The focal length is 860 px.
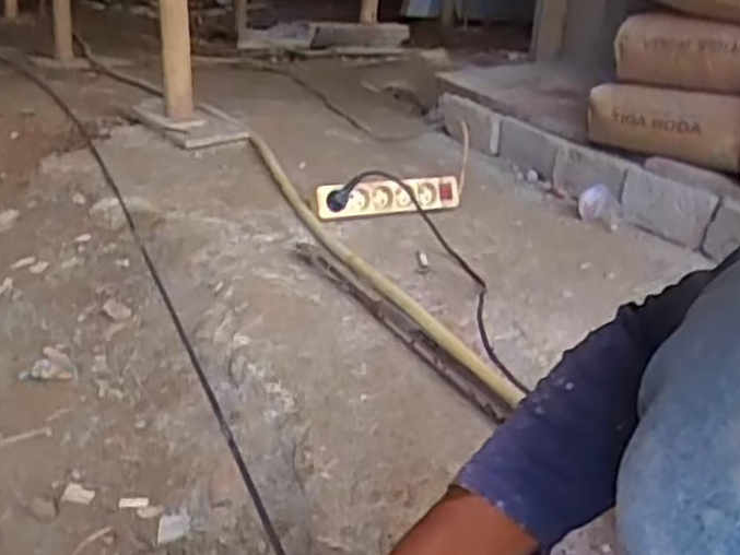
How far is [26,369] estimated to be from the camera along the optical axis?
108.0cm

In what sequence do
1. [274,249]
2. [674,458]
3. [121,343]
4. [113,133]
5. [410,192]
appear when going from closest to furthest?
[674,458] < [121,343] < [274,249] < [410,192] < [113,133]

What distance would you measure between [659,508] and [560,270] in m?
1.145

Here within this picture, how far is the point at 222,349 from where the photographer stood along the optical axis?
105.3 centimetres

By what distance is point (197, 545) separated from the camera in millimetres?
814

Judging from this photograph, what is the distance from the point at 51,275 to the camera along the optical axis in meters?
1.331

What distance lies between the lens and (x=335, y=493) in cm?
78.4

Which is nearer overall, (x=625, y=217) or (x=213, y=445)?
(x=213, y=445)

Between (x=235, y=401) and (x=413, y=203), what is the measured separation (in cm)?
65.0

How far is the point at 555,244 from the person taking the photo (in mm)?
1456

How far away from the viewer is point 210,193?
150.1 cm

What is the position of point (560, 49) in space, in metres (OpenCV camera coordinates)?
(0.557, -0.668, 2.523)

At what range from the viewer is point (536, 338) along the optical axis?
113.0 centimetres

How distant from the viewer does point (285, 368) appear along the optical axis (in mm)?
982

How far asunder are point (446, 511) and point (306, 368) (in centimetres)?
54.1

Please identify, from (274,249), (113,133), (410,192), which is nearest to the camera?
(274,249)

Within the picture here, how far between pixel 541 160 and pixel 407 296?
694 mm

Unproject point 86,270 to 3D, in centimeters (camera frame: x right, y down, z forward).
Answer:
(-44.2, -1.1, 133.8)

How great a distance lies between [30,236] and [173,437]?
663 millimetres

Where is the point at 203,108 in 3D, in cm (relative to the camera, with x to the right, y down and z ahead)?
(-36.1, -36.7, 186.4)

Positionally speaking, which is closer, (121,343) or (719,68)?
(121,343)

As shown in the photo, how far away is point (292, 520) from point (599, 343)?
41.5 centimetres

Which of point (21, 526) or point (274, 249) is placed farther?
point (274, 249)
